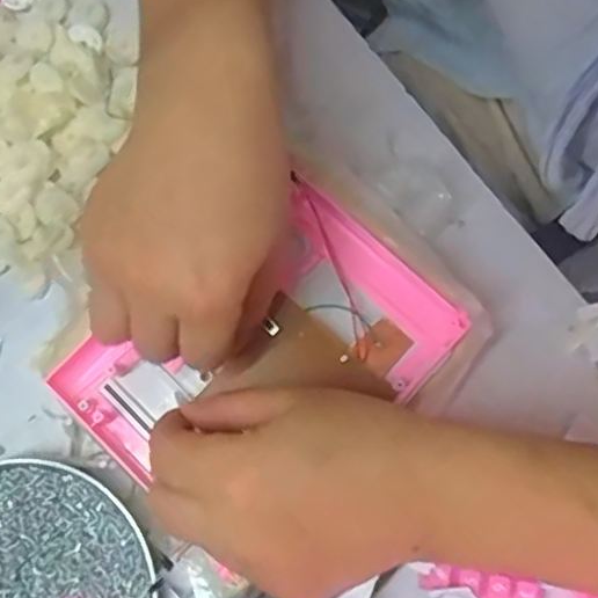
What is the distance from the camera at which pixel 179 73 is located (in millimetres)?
287

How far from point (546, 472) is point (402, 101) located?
0.751ft

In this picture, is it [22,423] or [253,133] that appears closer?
[253,133]

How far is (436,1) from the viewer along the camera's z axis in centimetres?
46.8

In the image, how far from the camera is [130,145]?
11.80 inches

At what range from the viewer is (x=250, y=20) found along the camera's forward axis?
297 millimetres

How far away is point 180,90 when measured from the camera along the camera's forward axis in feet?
0.95

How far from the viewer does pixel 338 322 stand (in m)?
0.38

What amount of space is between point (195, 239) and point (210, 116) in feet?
0.16

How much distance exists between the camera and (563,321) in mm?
399

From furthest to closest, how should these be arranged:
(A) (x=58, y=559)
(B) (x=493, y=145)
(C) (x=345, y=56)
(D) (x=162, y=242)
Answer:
(B) (x=493, y=145) → (C) (x=345, y=56) → (A) (x=58, y=559) → (D) (x=162, y=242)

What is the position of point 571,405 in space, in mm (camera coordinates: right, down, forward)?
(139, 54, 393)

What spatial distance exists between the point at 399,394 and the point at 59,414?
0.18m

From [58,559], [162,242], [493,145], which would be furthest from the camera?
[493,145]

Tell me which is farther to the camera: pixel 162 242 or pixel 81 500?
pixel 81 500

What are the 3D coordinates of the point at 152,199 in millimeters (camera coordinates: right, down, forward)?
(-57, -38, 283)

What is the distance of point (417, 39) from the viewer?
0.50 metres

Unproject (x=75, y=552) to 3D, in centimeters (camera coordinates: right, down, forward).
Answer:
(-11.4, 12.8, 37.7)

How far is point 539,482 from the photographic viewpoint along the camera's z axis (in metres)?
0.28

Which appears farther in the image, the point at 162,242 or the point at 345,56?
the point at 345,56

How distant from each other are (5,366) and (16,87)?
0.522 ft

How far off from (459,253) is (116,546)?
235 mm

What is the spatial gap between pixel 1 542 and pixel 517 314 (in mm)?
290
